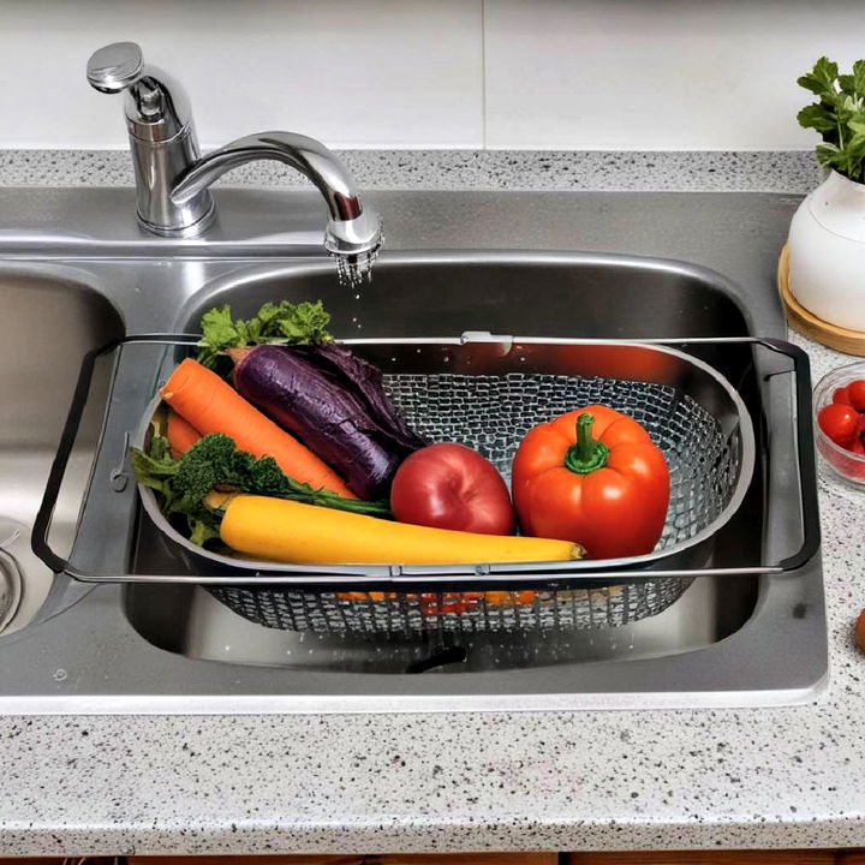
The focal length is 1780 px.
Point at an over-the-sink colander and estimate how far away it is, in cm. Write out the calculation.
Location: (494, 423)
Endpoints: (73, 573), (800, 429)
Size in the image = √((800 − 73)² + (573 − 429)²) = 741 px
Real size ≈ 45.5 cm
Depth = focal length × real size / size in the image = 1780 × 45.5 / 741 = 109.3 cm
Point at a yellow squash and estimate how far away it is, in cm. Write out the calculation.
Location: (363, 537)
Endpoints: (222, 523), (583, 555)
Size in the image = √((583 − 222)² + (555 − 523)²) = 362 px
Real size ≈ 20.5 cm
Depth = focal length × real size / size in the image = 1780 × 20.5 / 362 = 100.8 cm
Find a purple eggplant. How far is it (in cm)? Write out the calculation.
Location: (330, 410)
Endpoints: (244, 350), (398, 463)
Size in the image = √((398 − 244)² + (463 − 350)²) = 191 px
Real size ≈ 11.6 cm
Depth = focal length × real size / size in the image = 1780 × 11.6 / 191 = 108.1 cm
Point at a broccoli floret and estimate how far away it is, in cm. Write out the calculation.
Location: (231, 476)
Endpoints: (132, 466), (387, 505)
Size in the image = √((387 − 132)² + (505 − 466)²) = 258 px
Real size ≈ 14.9 cm
Depth = focal length × real size / size in the image = 1780 × 14.9 / 258 = 102.8 cm
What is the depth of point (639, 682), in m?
0.962
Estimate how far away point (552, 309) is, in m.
1.222
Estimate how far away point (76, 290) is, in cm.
121.7
